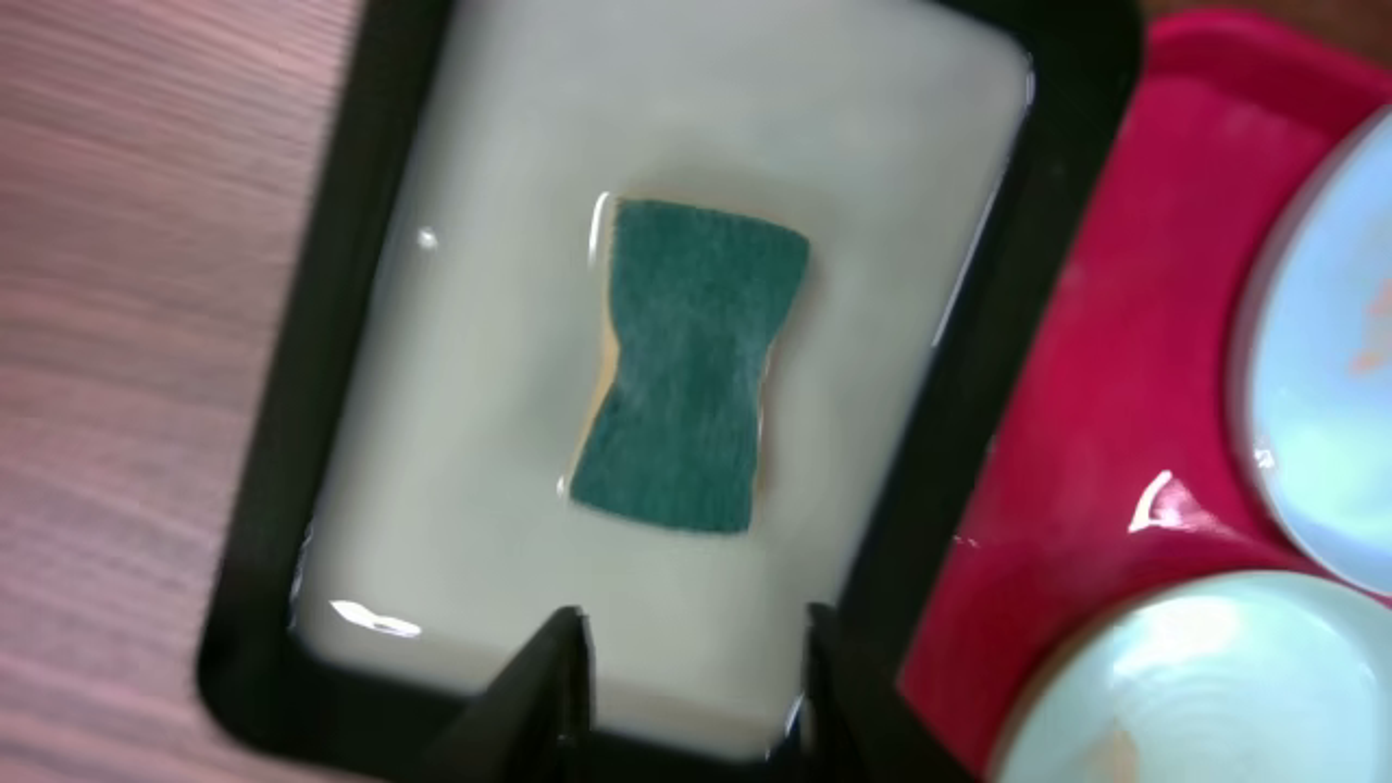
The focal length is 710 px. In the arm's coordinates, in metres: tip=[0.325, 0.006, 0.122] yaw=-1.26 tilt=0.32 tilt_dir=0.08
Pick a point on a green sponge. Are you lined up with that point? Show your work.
Green sponge: pixel (707, 268)
Going straight down, the gripper lands at: (664, 462)
Gap right in the picture: about 0.011 m
Gap up in the picture: about 0.053 m
Picture right, in the arm's axes = (cos(yaw), sin(yaw)) = (cos(-1.26), sin(-1.26)) = (0.306, -0.952)
Picture up, in the arm's axes = (-sin(yaw), cos(yaw)) = (0.952, 0.306)
Move = gap right * picture right + gap up * picture up = 0.011 * (0.306, -0.952) + 0.053 * (0.952, 0.306) = (0.054, 0.006) m
Target = tip + move = (0.325, 0.006) + (0.054, 0.006) = (0.379, 0.012) m
Length of the move = sqrt(0.054^2 + 0.006^2) = 0.054 m
Lined up (within 0.02 m)? 0.054 >= 0.02, so no
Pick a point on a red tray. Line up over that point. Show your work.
Red tray: pixel (1114, 512)
Going straight down, the gripper lands at: (664, 462)
Gap right in the picture: about 0.156 m
Gap up in the picture: about -0.026 m
Picture right, in the arm's axes = (cos(yaw), sin(yaw)) = (cos(-1.26), sin(-1.26)) = (0.306, -0.952)
Picture up, in the arm's axes = (-sin(yaw), cos(yaw)) = (0.952, 0.306)
Move = gap right * picture right + gap up * picture up = 0.156 * (0.306, -0.952) + (-0.026) * (0.952, 0.306) = (0.023, -0.156) m
Target = tip + move = (0.325, 0.006) + (0.023, -0.156) = (0.348, -0.150) m
Length of the move = sqrt(0.023^2 + (-0.156)^2) = 0.158 m
Lined up already (within 0.02 m)? 0.158 >= 0.02, so no
